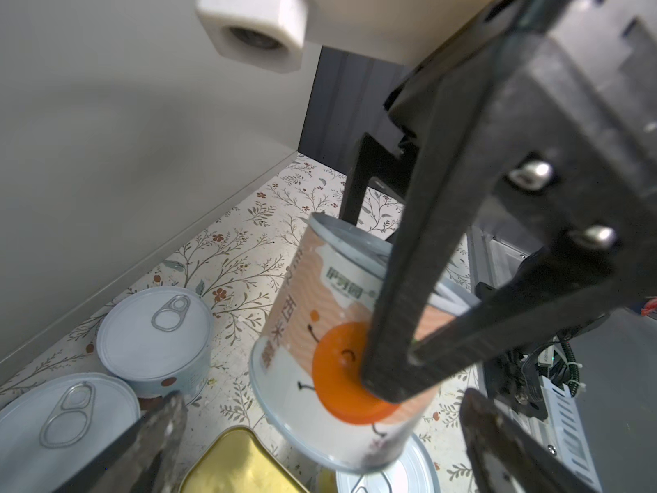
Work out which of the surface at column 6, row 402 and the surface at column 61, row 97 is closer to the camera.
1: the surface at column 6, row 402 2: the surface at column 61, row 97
2
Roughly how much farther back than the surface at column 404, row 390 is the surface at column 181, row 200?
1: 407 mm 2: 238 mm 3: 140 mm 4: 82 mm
2
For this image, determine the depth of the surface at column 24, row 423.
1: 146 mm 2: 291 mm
1
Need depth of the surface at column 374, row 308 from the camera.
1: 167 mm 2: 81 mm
2
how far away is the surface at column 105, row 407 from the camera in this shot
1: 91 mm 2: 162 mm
2
